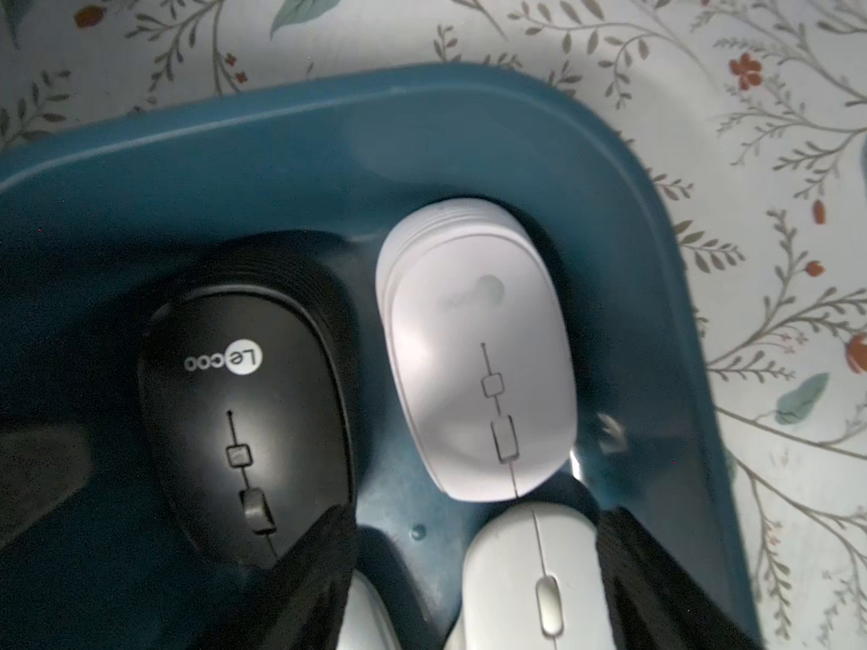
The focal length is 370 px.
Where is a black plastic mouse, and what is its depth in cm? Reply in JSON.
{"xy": [246, 359], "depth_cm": 10.6}
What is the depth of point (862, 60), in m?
0.16
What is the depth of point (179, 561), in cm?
12.4
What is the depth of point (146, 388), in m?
0.11
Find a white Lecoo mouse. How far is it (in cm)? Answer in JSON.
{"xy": [477, 344], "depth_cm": 10.8}
